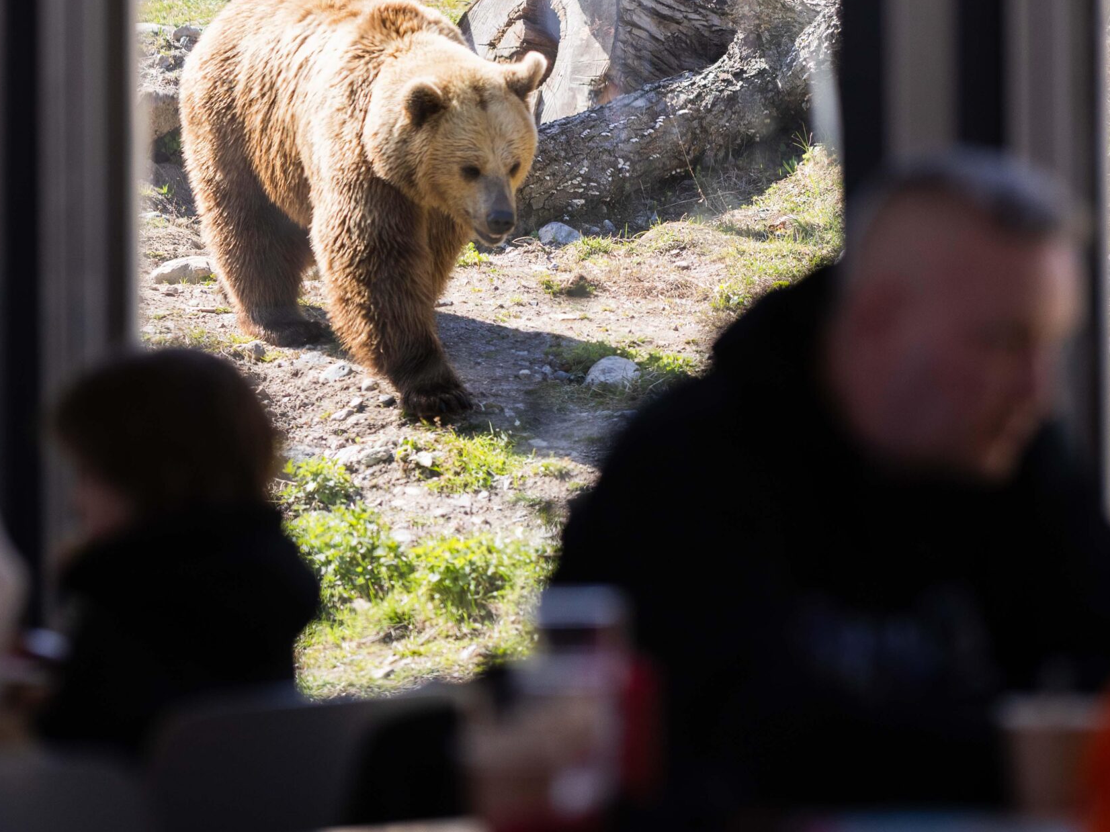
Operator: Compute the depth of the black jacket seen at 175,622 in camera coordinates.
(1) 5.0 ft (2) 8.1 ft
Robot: 2
